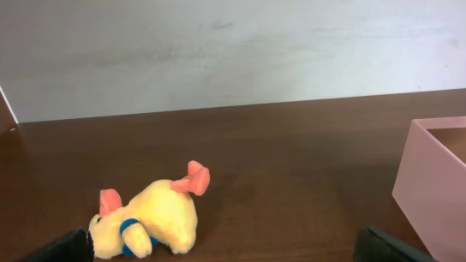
from the fingertips, is the plush animal under 0.5 m away
(yes/no)

yes

